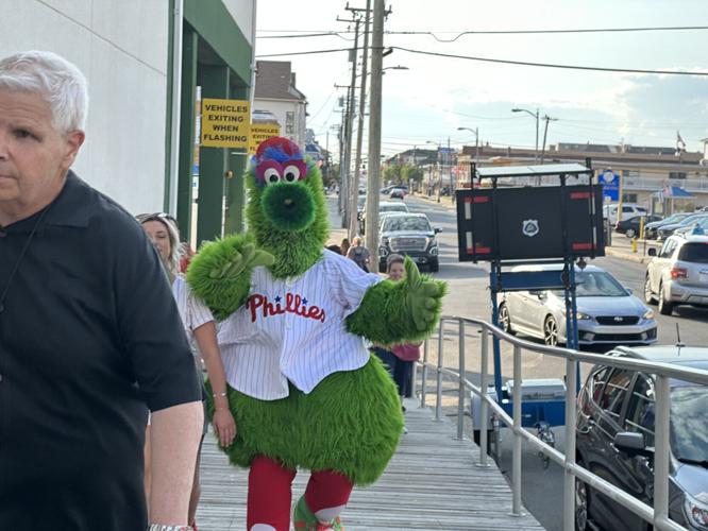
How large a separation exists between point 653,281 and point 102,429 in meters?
24.1

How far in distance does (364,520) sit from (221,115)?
29.3 feet

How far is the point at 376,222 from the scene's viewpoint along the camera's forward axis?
76.5 feet

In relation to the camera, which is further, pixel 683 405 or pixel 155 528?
pixel 683 405

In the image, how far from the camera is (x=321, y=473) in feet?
14.9

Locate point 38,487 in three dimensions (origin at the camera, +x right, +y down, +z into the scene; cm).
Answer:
(-67, 47, 232)

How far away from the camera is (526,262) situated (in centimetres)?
1147

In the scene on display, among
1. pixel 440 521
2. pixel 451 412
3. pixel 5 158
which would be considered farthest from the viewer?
pixel 451 412

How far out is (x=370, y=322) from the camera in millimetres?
4734

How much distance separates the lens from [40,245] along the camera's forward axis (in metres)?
2.34

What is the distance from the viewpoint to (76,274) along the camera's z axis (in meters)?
2.33

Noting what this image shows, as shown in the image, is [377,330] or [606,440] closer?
[377,330]

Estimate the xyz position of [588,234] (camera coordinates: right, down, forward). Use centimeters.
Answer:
(243, -33, 1136)

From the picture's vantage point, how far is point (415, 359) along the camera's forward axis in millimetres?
10570

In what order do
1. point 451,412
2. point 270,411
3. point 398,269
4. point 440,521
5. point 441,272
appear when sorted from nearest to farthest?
point 270,411, point 440,521, point 398,269, point 451,412, point 441,272

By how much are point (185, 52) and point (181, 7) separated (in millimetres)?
2207

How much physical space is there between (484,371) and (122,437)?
5852mm

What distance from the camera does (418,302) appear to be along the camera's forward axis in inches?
186

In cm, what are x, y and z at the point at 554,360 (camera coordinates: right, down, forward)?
(321, 152, 1753)

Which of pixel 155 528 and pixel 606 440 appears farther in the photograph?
pixel 606 440

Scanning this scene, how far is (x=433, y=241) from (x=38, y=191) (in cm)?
3409

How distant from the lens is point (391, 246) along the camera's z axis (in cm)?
3606

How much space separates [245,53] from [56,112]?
60.3 ft
